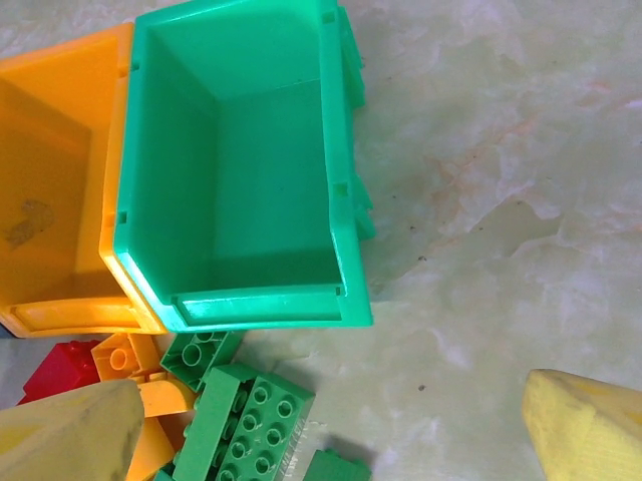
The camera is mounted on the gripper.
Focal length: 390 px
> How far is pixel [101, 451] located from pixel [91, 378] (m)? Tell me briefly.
Somewhere around 0.204 m.
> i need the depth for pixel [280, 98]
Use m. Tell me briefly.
The depth is 0.277 m.
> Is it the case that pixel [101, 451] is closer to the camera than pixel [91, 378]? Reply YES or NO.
YES
